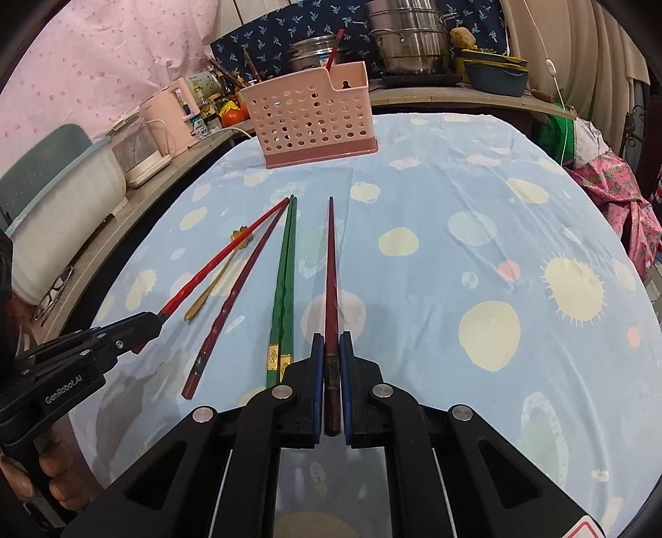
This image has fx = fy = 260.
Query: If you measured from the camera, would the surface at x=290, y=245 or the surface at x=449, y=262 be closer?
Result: surface at x=449, y=262
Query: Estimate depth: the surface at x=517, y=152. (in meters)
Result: 0.28
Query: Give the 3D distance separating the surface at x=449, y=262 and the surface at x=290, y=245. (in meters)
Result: 0.14
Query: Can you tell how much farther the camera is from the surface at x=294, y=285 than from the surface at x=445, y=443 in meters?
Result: 0.14
